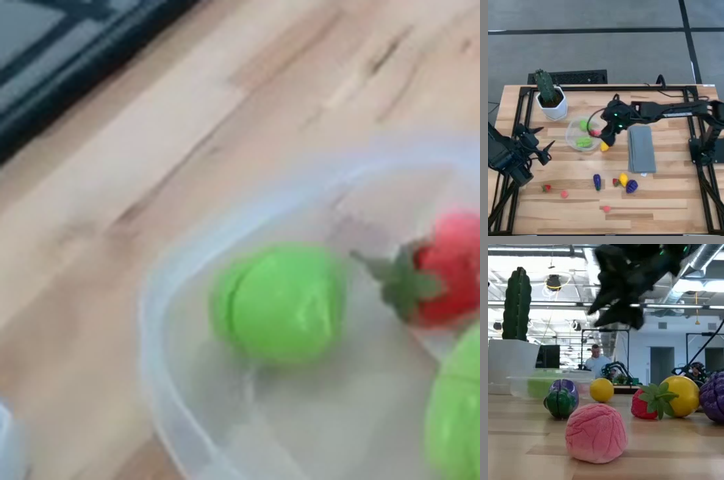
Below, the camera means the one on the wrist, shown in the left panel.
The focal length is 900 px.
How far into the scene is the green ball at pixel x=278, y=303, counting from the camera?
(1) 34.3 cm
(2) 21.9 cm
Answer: (1)
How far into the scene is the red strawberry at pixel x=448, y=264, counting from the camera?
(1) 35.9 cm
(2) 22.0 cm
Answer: (1)
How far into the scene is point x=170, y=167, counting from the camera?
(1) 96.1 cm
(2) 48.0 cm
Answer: (2)
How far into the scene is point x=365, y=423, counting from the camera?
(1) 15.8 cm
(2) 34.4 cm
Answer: (2)
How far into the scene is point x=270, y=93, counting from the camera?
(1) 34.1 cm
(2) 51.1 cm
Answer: (2)
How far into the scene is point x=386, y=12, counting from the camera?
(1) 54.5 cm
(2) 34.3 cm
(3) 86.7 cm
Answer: (1)
